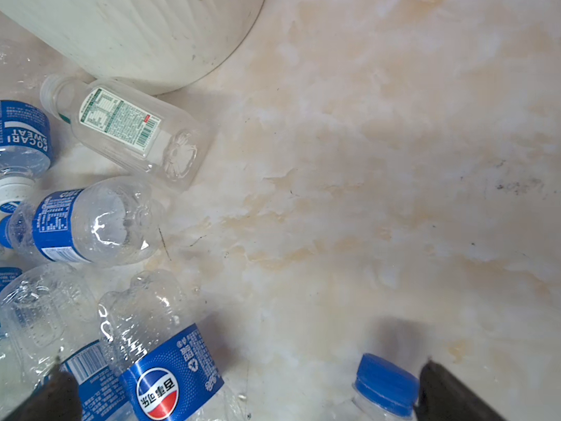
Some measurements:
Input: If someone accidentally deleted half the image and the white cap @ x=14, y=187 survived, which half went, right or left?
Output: right
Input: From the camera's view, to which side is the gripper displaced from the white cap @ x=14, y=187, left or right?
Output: right
